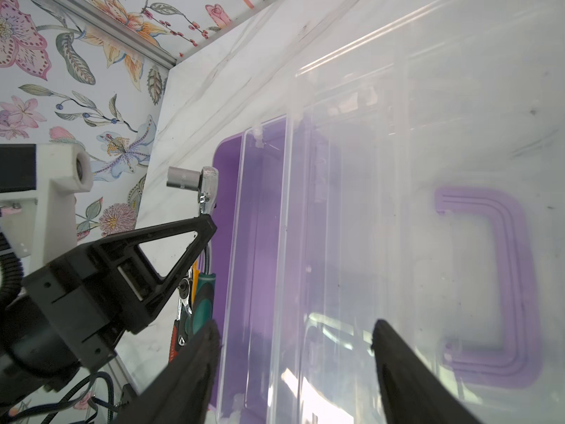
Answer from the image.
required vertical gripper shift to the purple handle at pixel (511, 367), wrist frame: down: 76 mm
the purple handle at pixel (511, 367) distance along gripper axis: 31 mm
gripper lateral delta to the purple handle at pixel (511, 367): right: 146 mm
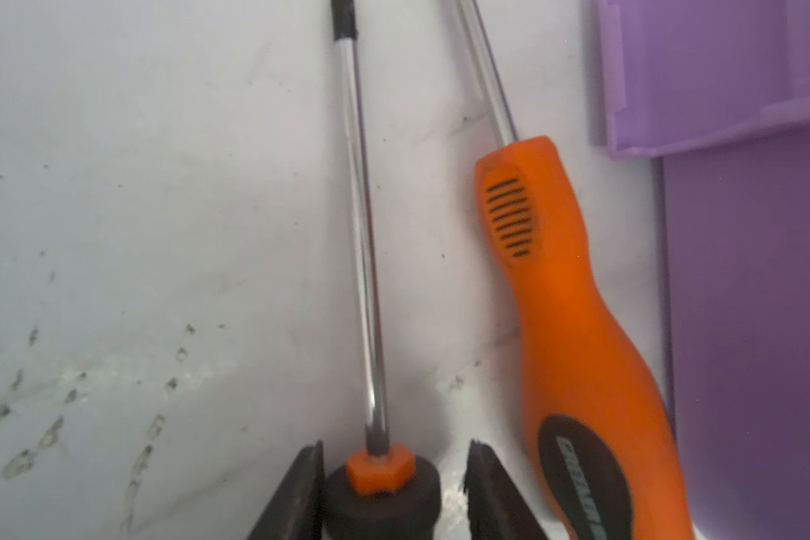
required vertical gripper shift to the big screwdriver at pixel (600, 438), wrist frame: up: 14 mm
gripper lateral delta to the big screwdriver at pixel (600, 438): right: 42 mm
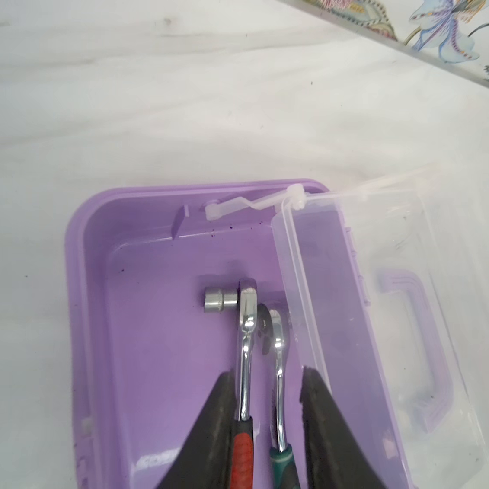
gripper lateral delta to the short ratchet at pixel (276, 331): right: 6 mm
